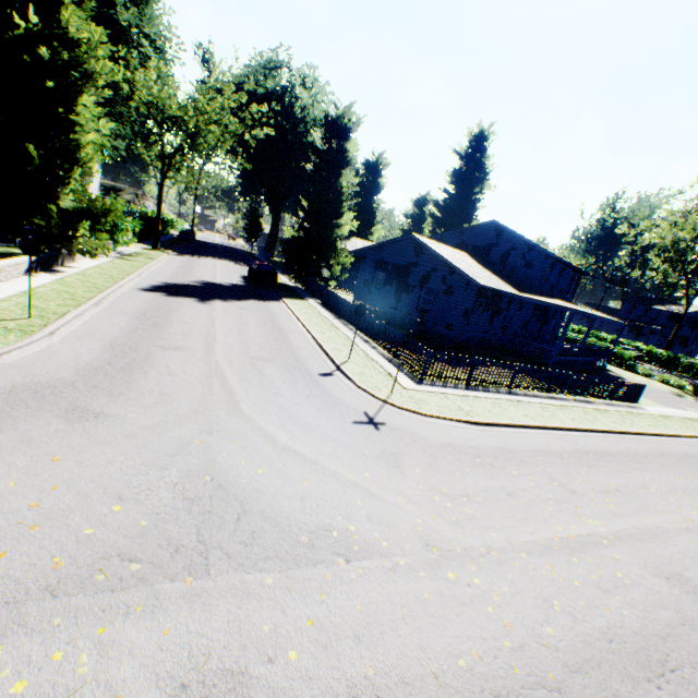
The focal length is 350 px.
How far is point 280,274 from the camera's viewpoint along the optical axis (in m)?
41.2

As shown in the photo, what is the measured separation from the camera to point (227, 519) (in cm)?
515

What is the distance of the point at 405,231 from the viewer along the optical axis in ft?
200

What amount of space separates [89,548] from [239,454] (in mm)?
2700

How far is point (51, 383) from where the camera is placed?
7.42 metres

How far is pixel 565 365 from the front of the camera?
25547 mm

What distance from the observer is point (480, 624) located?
454 centimetres

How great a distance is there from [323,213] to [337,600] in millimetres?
29310

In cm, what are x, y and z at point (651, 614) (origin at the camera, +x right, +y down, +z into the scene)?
(470, 413, 542)

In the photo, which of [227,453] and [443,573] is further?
[227,453]

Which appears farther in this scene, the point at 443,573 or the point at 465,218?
the point at 465,218

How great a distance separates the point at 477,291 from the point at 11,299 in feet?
76.5

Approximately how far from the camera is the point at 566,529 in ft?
22.9

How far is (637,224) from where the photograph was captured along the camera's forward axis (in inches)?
3063

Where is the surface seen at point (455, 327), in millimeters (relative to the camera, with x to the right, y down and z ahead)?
(7165, -1433, 23516)

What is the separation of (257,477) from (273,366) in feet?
18.9

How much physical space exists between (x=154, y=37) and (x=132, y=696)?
166ft

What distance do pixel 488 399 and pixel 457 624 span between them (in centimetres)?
1025

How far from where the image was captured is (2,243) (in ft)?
64.5

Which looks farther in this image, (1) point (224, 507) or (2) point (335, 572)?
(1) point (224, 507)

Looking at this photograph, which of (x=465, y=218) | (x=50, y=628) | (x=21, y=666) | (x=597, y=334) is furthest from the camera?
(x=597, y=334)

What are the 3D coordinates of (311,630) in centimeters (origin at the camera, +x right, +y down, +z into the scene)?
(-43, 319, 395)

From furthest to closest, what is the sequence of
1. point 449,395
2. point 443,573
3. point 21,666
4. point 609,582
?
point 449,395 → point 609,582 → point 443,573 → point 21,666
